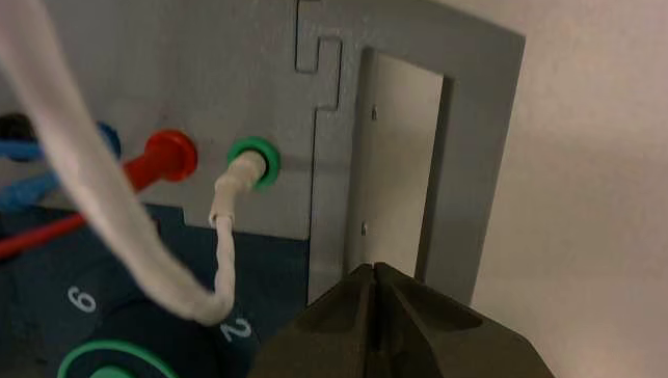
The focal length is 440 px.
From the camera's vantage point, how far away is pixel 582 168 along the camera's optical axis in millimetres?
190

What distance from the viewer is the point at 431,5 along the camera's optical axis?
10.0 centimetres

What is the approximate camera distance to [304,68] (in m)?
0.109

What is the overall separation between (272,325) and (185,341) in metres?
0.026

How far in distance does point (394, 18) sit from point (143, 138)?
2.88 inches

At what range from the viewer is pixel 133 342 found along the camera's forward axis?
0.408 feet

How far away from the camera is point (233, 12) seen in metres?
0.107

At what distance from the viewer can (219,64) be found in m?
0.112

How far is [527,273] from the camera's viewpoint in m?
0.210

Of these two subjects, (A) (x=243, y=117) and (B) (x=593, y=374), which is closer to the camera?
(A) (x=243, y=117)

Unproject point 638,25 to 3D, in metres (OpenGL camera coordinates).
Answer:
(0.119, 0.064, -0.168)

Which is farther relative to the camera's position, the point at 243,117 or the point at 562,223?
the point at 562,223

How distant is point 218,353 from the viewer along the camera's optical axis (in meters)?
0.145

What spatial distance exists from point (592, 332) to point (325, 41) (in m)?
0.203

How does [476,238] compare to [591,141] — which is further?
[591,141]

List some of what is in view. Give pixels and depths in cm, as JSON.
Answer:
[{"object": "grey handle", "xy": [478, 152], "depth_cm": 10.9}]

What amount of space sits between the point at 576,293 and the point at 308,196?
0.530ft

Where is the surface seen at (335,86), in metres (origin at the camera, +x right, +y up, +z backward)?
(0.000, 0.025, -0.109)
